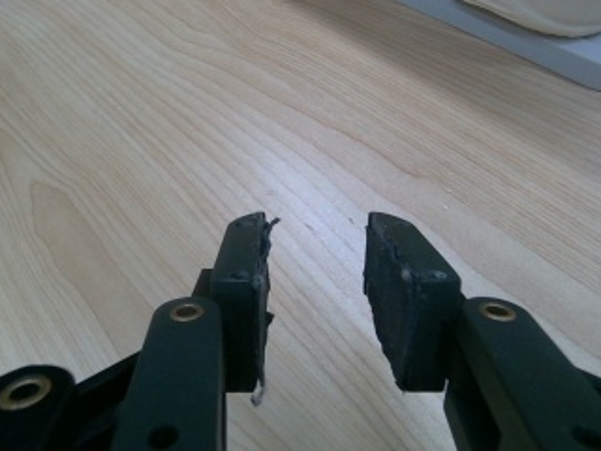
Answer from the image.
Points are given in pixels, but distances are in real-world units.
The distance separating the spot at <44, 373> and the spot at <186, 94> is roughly 18.6 cm.
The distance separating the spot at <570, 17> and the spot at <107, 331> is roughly 22.6 cm.
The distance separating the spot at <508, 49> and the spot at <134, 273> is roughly 20.0 cm.
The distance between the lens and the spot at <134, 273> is 17.5 cm.
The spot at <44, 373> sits 6.0 cm from the camera.
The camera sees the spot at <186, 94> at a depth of 21.8 cm.
